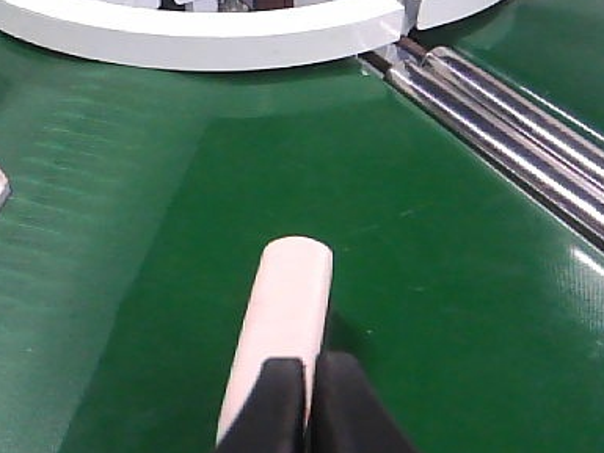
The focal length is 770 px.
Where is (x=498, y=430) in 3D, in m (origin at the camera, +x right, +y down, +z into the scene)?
(0.098, 0.103, 0.392)

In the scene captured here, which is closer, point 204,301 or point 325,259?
point 325,259

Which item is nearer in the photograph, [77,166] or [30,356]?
[30,356]

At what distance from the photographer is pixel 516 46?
70.9cm

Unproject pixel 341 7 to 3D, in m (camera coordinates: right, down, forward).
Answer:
(0.033, -0.186, 0.655)

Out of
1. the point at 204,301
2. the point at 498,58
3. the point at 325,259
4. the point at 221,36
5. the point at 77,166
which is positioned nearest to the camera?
the point at 325,259

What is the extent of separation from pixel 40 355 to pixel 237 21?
32.7 cm

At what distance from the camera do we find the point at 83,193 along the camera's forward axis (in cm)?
52.1

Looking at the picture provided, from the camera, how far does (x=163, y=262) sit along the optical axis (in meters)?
0.475

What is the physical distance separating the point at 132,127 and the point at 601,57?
0.420m

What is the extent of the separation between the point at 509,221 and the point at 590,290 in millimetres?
73

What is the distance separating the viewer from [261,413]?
105mm

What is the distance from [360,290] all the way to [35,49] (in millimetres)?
374

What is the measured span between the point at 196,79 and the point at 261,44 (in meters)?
0.059

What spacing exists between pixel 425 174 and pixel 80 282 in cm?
24.8

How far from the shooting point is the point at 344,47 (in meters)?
0.654

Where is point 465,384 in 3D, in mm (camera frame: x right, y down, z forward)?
(86, 84, 412)

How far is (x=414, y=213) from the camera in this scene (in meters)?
0.518

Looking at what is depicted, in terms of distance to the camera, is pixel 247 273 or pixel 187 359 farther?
pixel 247 273

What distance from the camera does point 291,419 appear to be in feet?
0.693

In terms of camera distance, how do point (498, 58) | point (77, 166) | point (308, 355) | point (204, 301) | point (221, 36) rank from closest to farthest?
point (308, 355), point (204, 301), point (77, 166), point (221, 36), point (498, 58)

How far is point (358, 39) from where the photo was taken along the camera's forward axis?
25.86 inches

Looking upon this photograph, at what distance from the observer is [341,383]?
0.356ft
